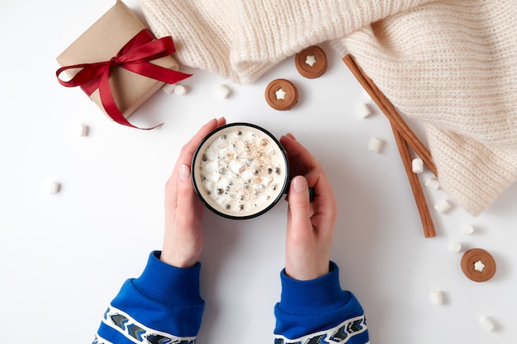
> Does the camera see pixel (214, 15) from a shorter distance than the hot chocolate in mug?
no
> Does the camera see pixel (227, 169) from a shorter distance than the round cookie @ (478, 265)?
yes
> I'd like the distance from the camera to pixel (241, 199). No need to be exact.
Pixel (241, 199) sits 50 cm from the camera.
